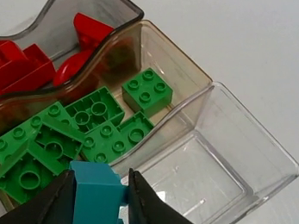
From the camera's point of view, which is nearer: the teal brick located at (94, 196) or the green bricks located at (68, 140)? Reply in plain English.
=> The teal brick is closest.
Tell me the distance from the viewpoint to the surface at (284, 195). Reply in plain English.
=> The surface at (284, 195) sits about 26.8 centimeters away.
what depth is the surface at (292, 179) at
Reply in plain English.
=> Its depth is about 21.1 centimeters.
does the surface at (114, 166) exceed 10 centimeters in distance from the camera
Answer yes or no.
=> Yes.
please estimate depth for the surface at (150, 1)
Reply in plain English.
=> The surface at (150, 1) sits about 37.7 centimeters away.
